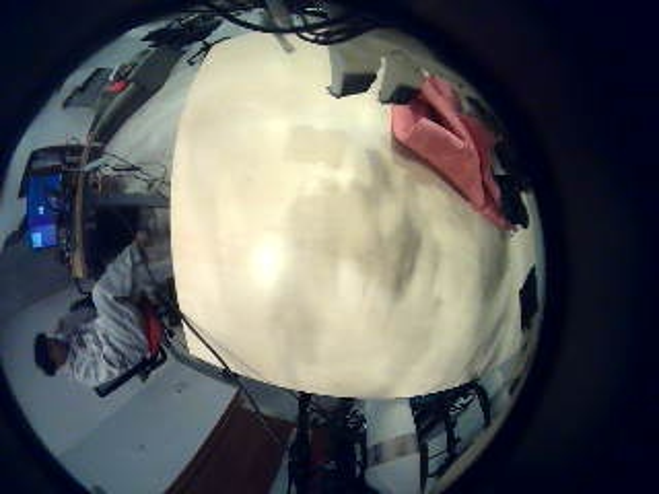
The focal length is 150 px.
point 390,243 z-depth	13.5 cm
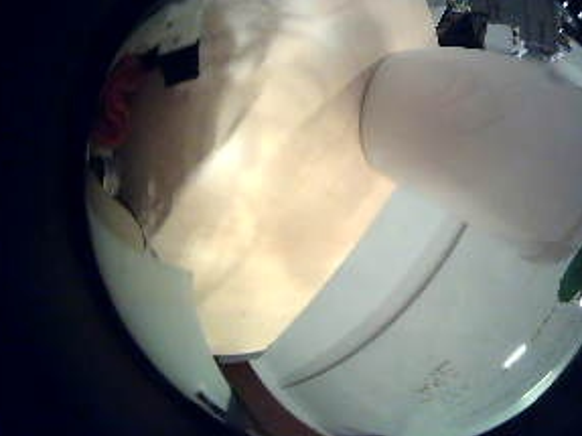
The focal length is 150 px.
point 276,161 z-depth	11.6 cm
